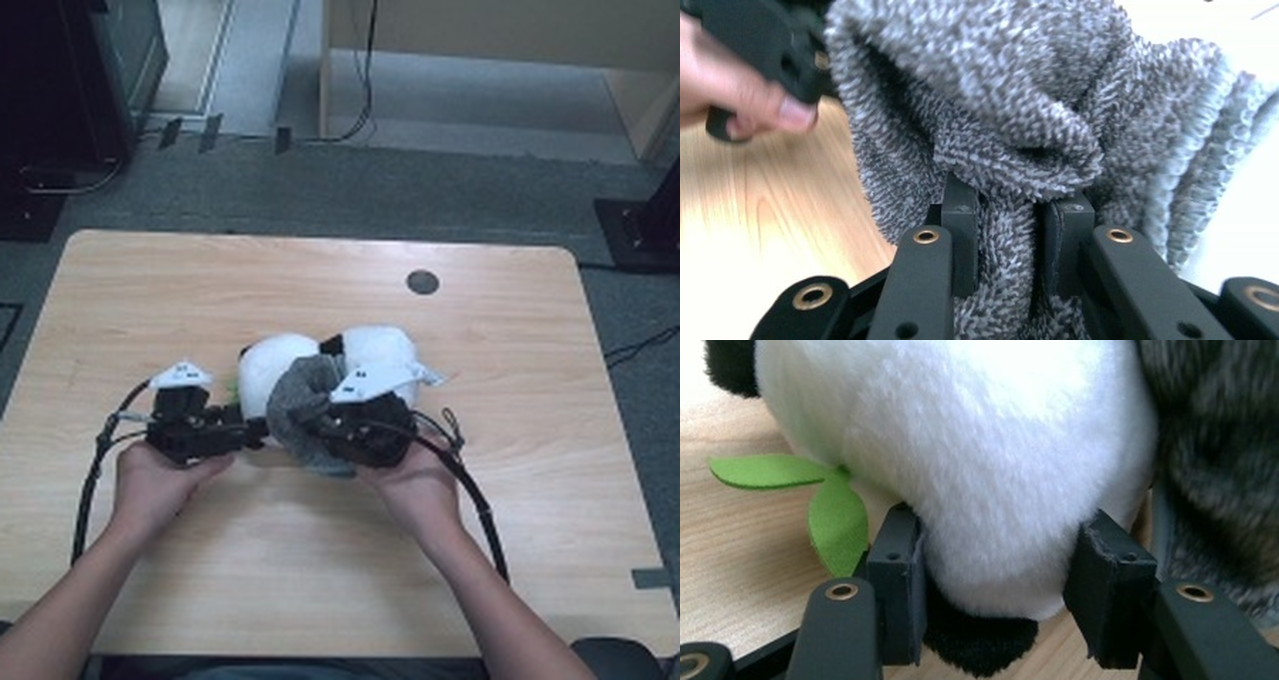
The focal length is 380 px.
the black limb at (978, 640) depth estimate: 8.6cm.
measured depth of the point at (1128, 391): 10.7cm.
estimated depth of the point at (955, 358): 7.1cm.
Euclidean the black limb at (978, 640)–the panda at (969, 447): 4.4cm.
extra depth of the point at (734, 586) over the panda at (969, 447): 4.2cm.
closest to lens, the point at (762, 494) or the point at (999, 377): The point at (999, 377).
straight-line distance the point at (734, 586) to the point at (999, 377): 10.5cm.
farthest of the point at (1166, 591) and the point at (1039, 645): The point at (1039, 645).
